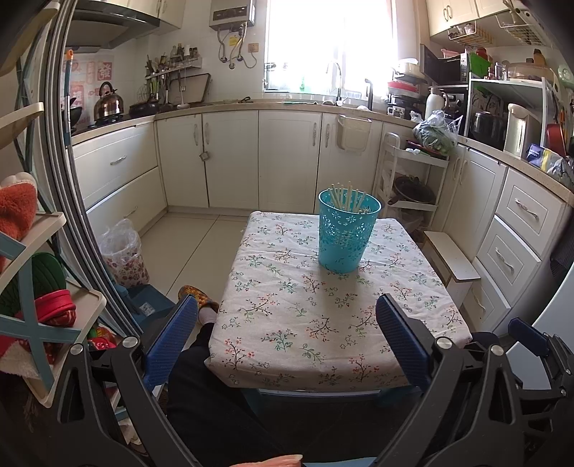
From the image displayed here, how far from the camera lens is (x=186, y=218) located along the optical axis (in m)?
1.51

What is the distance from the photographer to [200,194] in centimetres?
147.4

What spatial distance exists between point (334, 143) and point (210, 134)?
0.77 m

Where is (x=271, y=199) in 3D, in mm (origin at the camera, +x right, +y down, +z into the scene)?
(-91, -219, 1454)

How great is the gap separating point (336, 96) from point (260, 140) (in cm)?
80.0

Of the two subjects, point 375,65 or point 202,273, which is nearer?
point 202,273

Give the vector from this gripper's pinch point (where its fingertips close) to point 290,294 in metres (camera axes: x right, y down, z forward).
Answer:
(0.011, 0.087, 0.299)

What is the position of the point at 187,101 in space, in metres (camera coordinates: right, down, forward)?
(-0.795, -1.066, 1.437)

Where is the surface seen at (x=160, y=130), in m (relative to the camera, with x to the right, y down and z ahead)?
(-0.854, -0.702, 1.219)

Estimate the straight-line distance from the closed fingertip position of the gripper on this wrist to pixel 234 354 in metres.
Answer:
0.24

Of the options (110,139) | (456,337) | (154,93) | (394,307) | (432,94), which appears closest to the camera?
(394,307)

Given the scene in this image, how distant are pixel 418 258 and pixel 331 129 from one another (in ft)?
3.09

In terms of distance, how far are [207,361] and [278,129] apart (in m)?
1.23

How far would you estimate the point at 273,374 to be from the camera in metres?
0.29

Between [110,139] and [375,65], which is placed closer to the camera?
[110,139]

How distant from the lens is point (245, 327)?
35.1cm

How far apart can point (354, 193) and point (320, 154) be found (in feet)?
2.82

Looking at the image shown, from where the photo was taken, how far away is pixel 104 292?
44.3cm

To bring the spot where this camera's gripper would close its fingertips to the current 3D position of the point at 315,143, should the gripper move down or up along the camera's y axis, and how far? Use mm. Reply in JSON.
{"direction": "up", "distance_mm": 567}

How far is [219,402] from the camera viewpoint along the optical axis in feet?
0.84

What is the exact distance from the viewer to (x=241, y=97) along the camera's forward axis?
155.2cm

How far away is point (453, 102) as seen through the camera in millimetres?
932

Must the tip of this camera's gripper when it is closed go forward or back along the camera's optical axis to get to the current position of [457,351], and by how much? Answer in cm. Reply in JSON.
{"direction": "back", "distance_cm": 7.6}

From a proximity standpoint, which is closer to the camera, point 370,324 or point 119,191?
point 370,324

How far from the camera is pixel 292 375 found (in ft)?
0.94

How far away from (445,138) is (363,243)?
92.8 centimetres

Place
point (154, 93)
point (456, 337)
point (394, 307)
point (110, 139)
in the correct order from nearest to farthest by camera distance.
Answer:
point (394, 307), point (456, 337), point (110, 139), point (154, 93)
